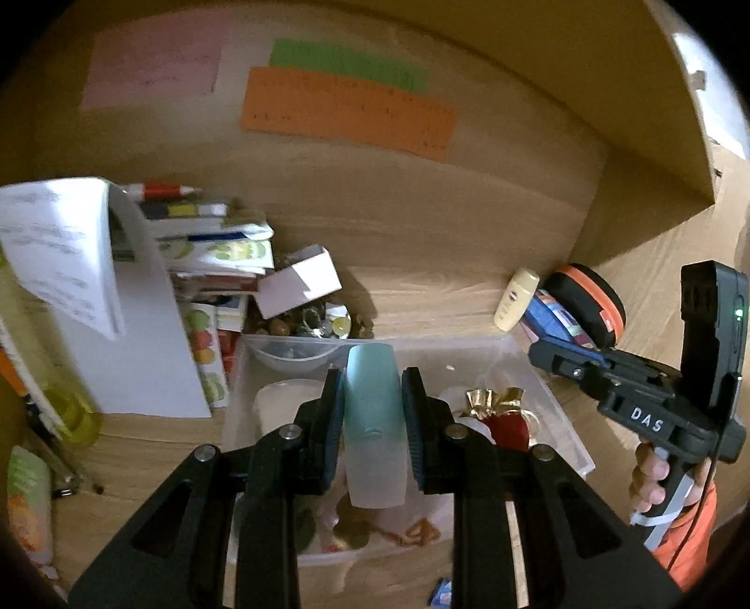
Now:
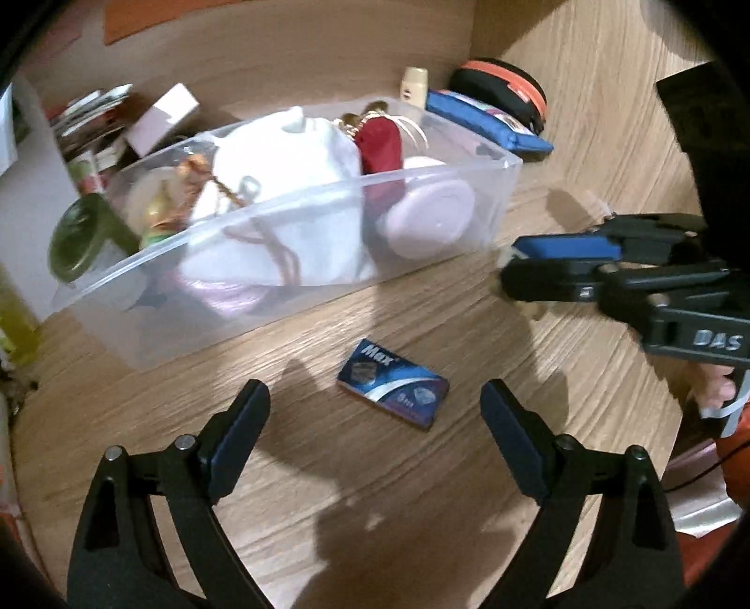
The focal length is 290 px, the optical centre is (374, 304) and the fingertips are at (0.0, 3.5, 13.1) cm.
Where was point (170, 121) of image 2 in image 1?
[308, 294]
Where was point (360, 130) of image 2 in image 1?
[497, 415]
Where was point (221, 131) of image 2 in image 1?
[364, 343]
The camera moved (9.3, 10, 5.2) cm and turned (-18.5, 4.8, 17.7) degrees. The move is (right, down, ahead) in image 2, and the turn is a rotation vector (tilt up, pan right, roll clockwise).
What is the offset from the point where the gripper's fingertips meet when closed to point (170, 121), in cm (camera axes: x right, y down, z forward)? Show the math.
In image 1: (308, 294)
Lens distortion: too large to triangulate
Estimated depth ~ 16.6 cm
Right of the camera ~ -17.9 cm
Down from the camera ~ -16.1 cm
Offset = (right, down, depth) - fingertips = (-17.9, -16.1, 16.6) - (0.0, 3.5, 13.1) = (-17.9, -19.6, 3.5) cm
Between the fingers? no
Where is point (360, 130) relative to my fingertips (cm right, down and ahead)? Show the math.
In image 1: (497, 415)
Lens distortion: too large to triangulate
Estimated depth ~ 15.8 cm
Right of the camera ~ -0.9 cm
Down from the camera ~ -11.0 cm
Offset = (right, down, depth) - fingertips = (-0.9, -11.0, 15.8) - (0.0, 3.5, 13.1) = (-0.9, -14.5, 2.7) cm
Between the fingers? no
